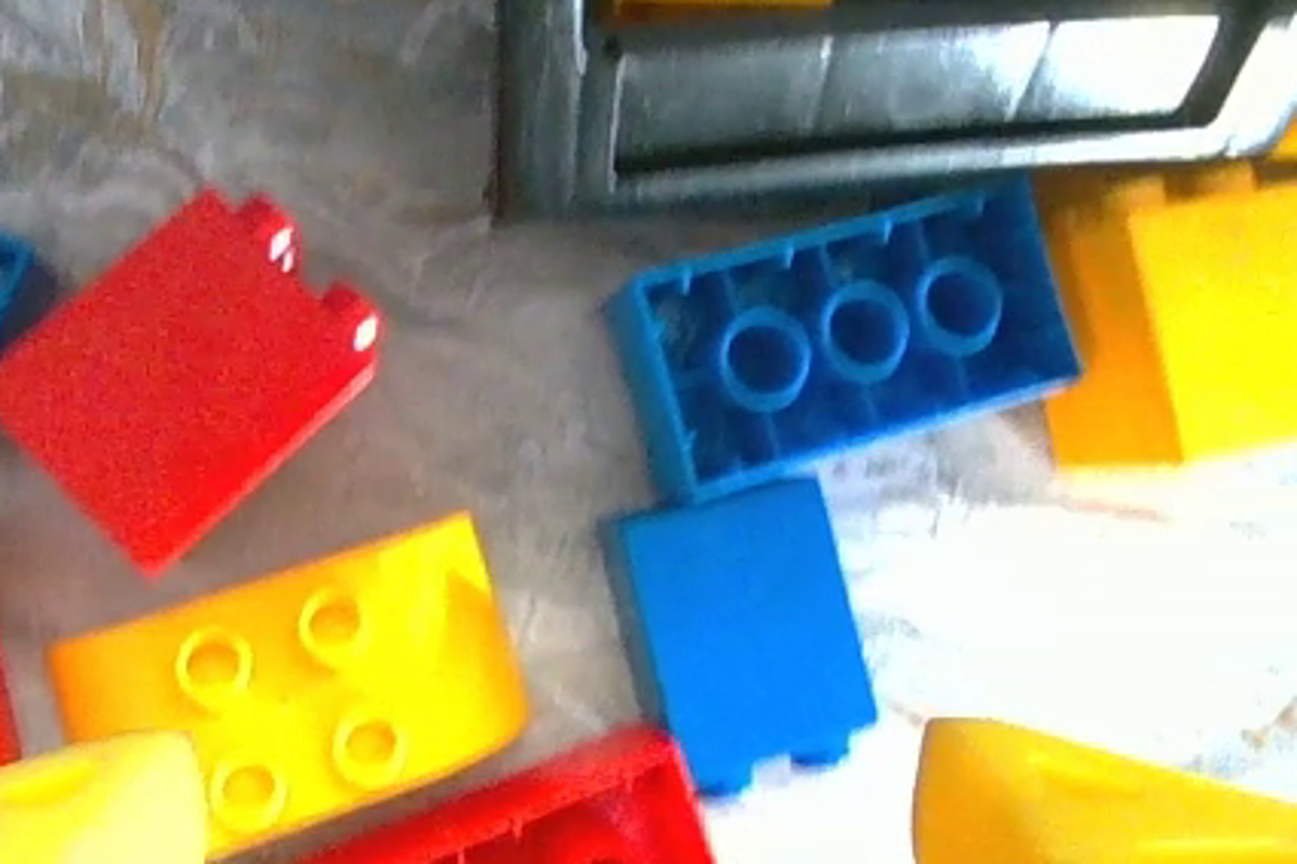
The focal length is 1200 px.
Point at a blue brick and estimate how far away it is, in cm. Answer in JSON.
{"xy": [788, 352], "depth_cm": 17.3}
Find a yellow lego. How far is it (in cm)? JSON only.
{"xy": [343, 682], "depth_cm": 15.8}
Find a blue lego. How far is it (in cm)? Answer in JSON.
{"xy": [737, 621], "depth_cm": 17.2}
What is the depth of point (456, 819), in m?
0.162
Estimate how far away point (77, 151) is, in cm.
17.8
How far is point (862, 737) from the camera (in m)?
0.190
